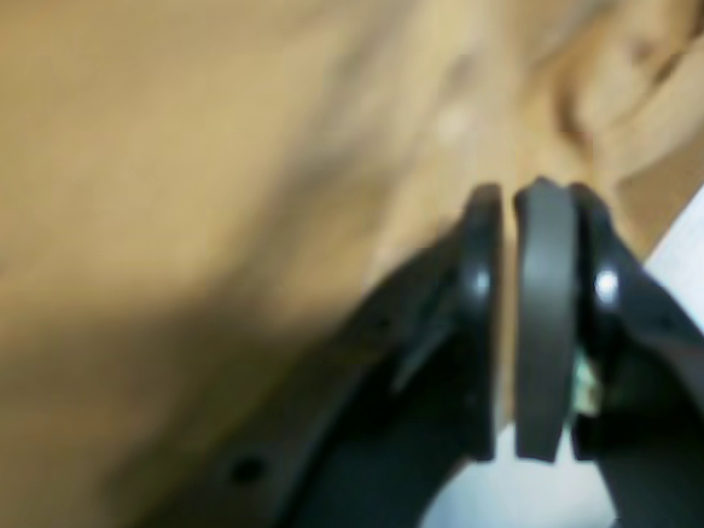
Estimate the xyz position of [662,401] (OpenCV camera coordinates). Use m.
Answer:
(0.036, 0.017, 0.072)

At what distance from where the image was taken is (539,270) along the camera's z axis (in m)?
0.092

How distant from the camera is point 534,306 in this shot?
0.298 feet

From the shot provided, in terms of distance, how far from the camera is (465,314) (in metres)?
0.092

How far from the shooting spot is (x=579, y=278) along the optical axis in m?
0.092

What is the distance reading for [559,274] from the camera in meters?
0.091

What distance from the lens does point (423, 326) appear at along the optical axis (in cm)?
9.0

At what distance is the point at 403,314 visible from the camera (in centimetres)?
9.2

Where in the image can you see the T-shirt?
(45,123)

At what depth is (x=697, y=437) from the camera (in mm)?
63

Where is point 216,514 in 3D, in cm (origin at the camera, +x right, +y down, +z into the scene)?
(-1.1, 2.2, 6.3)
